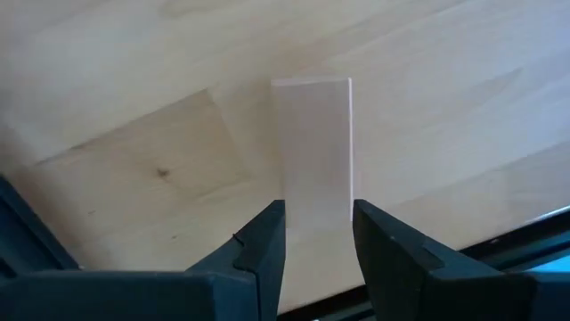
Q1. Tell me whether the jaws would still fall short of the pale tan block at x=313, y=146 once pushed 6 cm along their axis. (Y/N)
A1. N

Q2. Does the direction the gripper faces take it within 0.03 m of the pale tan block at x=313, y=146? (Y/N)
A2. Y

